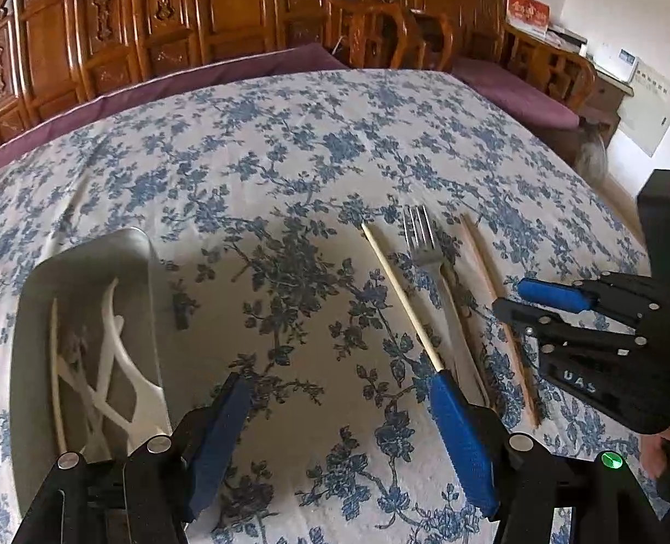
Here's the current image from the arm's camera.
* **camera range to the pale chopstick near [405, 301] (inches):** 9.6
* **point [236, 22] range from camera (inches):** 34.5
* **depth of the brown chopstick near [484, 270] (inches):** 10.6
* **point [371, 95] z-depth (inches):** 19.2
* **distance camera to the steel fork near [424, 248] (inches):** 10.8
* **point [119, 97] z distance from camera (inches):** 30.9
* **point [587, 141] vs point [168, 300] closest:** point [168, 300]
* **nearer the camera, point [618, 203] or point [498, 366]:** point [498, 366]
